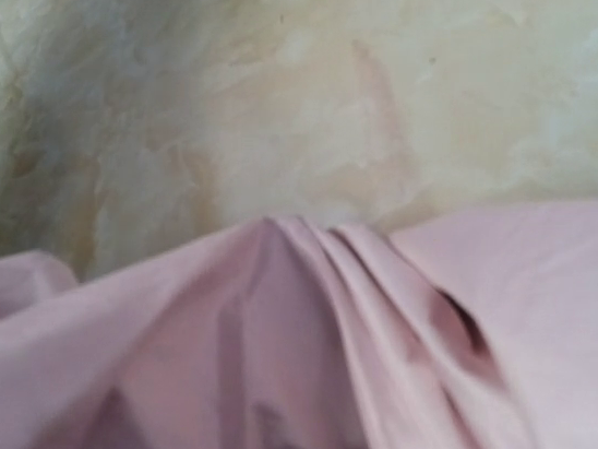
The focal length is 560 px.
From the viewpoint of this shot, is the point at [93, 274] under 9 inches away?
yes
Camera distance of the point at [451, 290]?
4.9 inches
which of the point at [159, 125] and the point at [596, 307] does the camera see from farther away
the point at [159, 125]
Give the depth of the point at [349, 333] relative to the camera.
4.8 inches
is the point at [165, 162] more distant from the lens than the point at [268, 299]
yes
